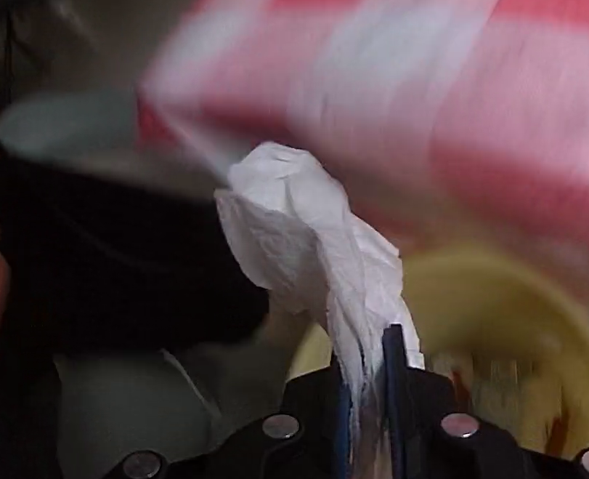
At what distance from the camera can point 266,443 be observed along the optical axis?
7.4 centimetres

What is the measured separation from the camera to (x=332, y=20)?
0.164 metres

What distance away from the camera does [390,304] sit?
0.365 ft

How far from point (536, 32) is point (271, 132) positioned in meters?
0.097

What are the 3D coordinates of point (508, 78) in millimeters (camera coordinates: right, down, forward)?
(60, -46, 111)

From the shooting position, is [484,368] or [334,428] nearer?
[334,428]

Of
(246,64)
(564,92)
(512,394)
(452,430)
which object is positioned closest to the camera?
(452,430)

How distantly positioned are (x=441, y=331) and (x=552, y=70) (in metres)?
0.229

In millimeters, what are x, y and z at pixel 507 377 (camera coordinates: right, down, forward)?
(201, 136, 382)

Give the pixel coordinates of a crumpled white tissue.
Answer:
(309, 230)

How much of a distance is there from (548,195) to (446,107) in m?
0.041

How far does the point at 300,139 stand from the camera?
147 millimetres

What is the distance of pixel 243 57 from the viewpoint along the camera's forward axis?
0.182m

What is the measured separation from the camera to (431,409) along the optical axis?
83 millimetres

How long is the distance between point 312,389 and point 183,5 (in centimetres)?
160.4

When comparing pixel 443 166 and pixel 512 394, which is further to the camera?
pixel 512 394

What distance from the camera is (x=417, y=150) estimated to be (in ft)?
0.384

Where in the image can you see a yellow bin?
(585,354)

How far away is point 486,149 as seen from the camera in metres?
0.106
